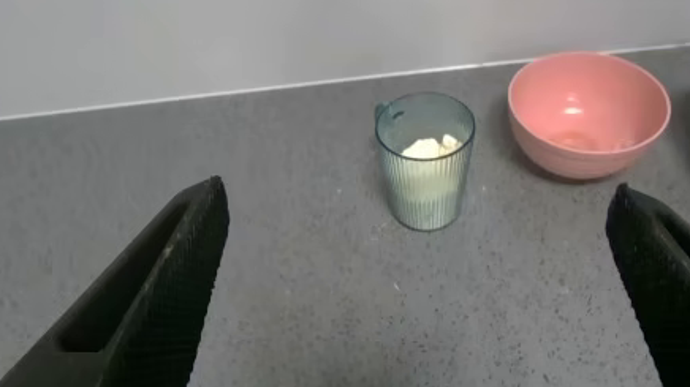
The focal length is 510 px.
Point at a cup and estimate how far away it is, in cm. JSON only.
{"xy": [426, 161], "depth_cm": 40.7}
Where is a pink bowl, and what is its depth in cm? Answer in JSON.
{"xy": [589, 112], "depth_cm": 53.7}
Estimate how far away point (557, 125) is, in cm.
54.4
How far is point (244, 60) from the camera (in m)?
0.631
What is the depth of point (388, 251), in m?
0.486
